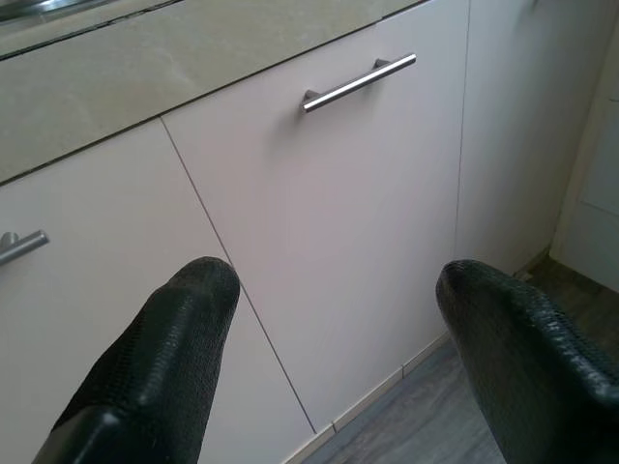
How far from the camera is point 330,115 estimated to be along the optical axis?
423 millimetres

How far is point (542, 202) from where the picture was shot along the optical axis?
868 millimetres

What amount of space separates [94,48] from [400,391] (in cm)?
84.1

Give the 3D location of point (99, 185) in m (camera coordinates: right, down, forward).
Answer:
(-0.175, -0.040, 0.322)

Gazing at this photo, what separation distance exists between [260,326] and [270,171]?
8.70 inches

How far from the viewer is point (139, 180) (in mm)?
340

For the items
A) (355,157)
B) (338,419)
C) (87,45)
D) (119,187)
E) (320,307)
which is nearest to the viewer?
(87,45)

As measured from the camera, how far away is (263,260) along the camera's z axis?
47.1 cm

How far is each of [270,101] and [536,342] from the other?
35.3 cm

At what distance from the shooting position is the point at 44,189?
0.300 m

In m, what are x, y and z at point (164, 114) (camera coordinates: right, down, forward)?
(-0.122, -0.099, 0.326)

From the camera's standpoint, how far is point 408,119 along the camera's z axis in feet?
1.637

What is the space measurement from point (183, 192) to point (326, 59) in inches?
7.57

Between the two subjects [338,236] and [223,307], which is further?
[338,236]

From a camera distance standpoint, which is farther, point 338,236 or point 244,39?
point 338,236

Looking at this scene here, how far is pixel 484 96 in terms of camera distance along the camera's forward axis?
568 millimetres

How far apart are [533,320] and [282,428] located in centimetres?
72.2

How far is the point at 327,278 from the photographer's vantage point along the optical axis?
559 millimetres

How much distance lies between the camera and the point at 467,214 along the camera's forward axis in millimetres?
702

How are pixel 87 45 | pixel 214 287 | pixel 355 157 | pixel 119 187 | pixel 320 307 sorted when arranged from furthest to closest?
pixel 320 307, pixel 355 157, pixel 119 187, pixel 87 45, pixel 214 287

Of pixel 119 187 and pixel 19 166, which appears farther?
pixel 119 187

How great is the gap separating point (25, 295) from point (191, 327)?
0.340 m

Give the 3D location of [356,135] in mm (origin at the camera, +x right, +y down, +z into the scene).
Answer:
(52, -114, 460)
